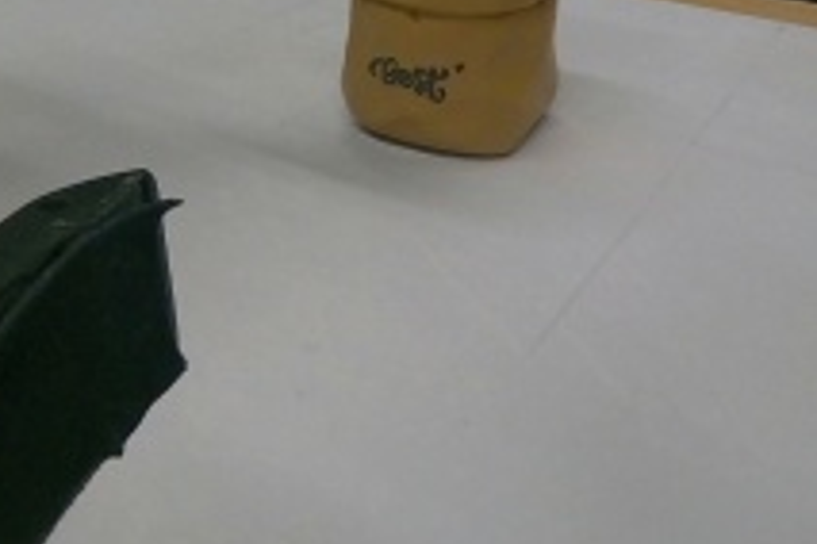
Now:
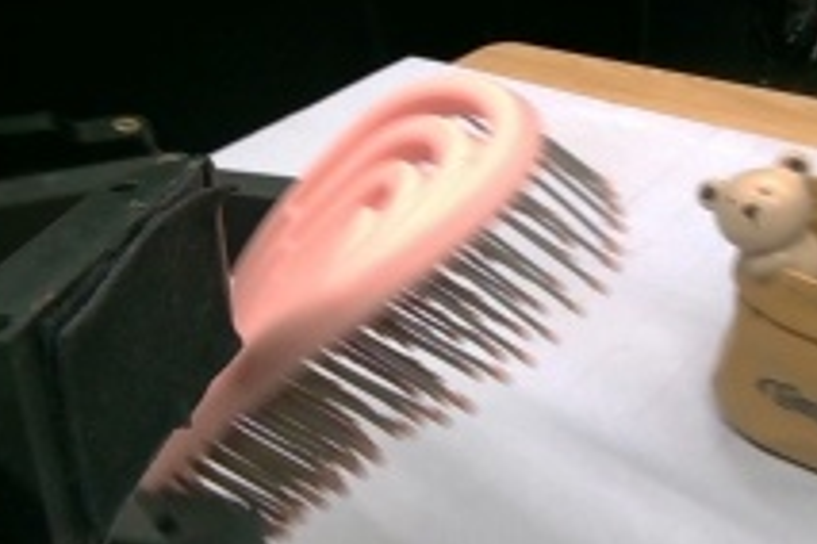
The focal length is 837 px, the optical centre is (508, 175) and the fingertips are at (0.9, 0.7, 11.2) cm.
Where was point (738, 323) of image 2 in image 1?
[353, 16]
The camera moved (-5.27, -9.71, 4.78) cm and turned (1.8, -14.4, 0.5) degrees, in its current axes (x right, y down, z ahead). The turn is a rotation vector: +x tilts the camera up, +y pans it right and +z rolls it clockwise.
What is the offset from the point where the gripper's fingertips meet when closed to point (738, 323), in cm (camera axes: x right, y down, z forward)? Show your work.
Match in image 1: (353, 16)
Lens distortion: small
Without the rotation = (353, 16) rotated by (-1.8, 14.4, -0.5) degrees = (564, 46)
Parallax in y = 46 - 323 = -277 px
Pixels from centre = 46 - 175 = -129 px
Depth = (focal length * move down - pixels from centre * move ahead) / parallax = (837 * (-9.71) - (-129) * 4.78) / (-277) = (-8127.27 - (-616.62)) / (-277) = -7510.65 / (-277) = 27.1 cm
Right of the camera = (x - centre x) * depth / focal length = (738 - 508) * 27.1 / 837 = 7.4 cm
Down from the camera = (y - centre y) * depth / focal length = (323 - 175) * 27.1 / 837 = 4.8 cm
Offset = (right, down, depth) - fingertips = (7.4, 4.8, 27.1) - (0.9, 0.7, 11.2) = (6.5, 4.1, 15.9) cm
Between the fingers? no
